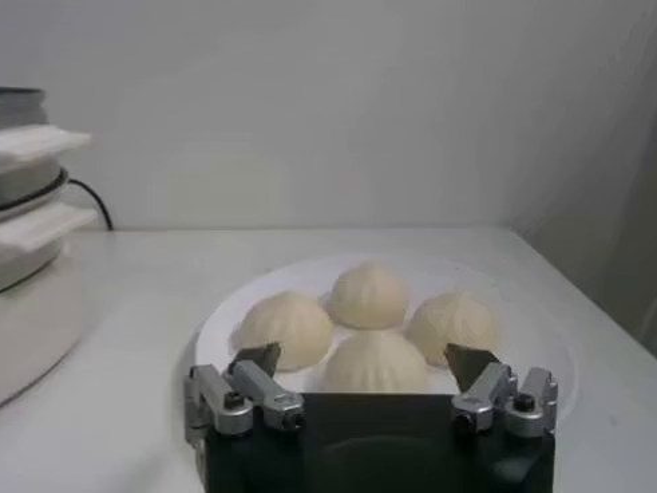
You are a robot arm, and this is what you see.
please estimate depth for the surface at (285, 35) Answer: roughly 58.2 centimetres
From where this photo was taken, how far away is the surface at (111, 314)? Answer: roughly 49.1 centimetres
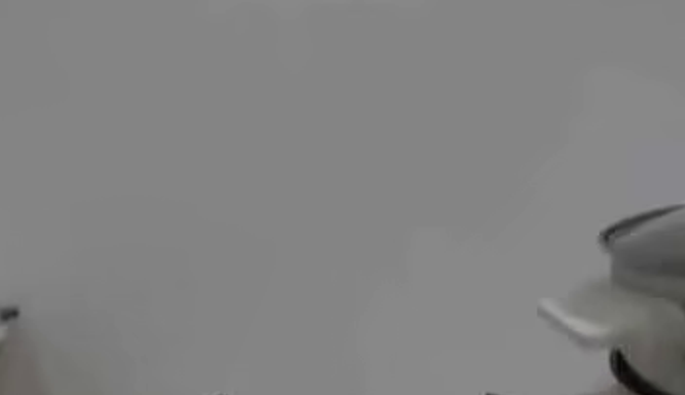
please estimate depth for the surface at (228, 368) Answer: roughly 63.3 centimetres
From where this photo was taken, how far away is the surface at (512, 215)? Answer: roughly 64.0 centimetres
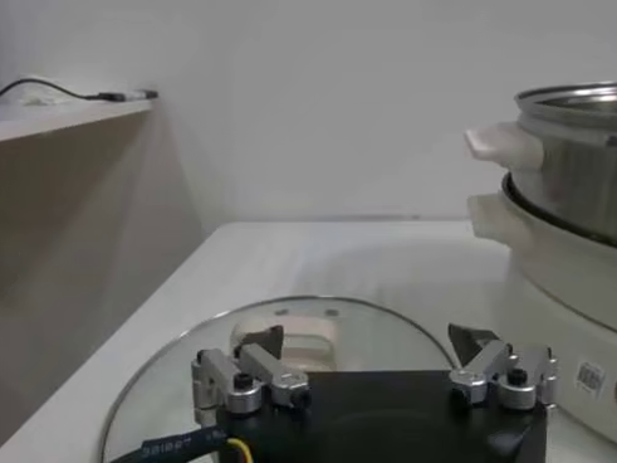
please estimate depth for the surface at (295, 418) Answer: roughly 14.6 centimetres
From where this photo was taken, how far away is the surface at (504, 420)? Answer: roughly 13.6 centimetres
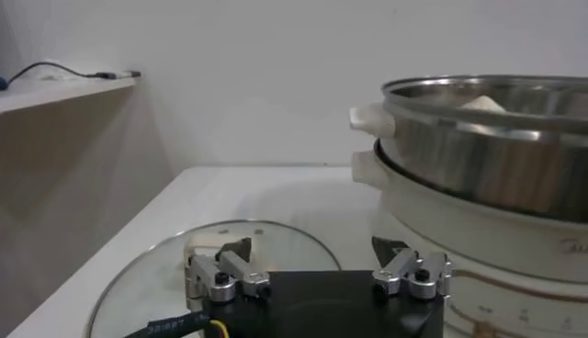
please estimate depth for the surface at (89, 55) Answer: roughly 65.4 centimetres
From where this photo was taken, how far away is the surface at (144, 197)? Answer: roughly 78.2 centimetres
